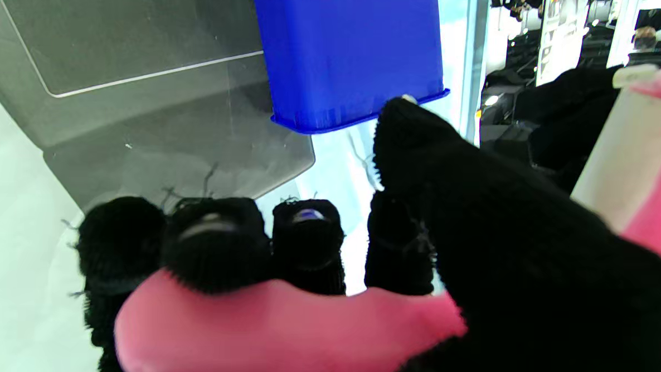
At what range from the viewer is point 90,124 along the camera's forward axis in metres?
0.353

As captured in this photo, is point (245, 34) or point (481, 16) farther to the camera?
point (481, 16)

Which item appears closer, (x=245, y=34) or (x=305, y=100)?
(x=305, y=100)

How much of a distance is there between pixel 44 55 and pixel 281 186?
0.343 meters

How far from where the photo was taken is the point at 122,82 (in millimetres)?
371

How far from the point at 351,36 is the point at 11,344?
51.5 centimetres

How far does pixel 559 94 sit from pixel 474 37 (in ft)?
3.071

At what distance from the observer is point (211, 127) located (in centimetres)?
44.9

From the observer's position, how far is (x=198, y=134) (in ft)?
1.434

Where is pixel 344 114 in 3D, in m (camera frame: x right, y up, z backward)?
(0.016, 0.086, -0.369)

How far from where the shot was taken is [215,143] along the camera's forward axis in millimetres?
455

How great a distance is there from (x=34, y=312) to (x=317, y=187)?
43.5cm

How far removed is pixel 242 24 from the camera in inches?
18.18

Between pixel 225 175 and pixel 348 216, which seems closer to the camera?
pixel 225 175

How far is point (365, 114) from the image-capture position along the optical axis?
0.378 meters

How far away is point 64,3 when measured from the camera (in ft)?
1.080

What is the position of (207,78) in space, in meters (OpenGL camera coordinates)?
(-0.177, 0.155, -0.438)
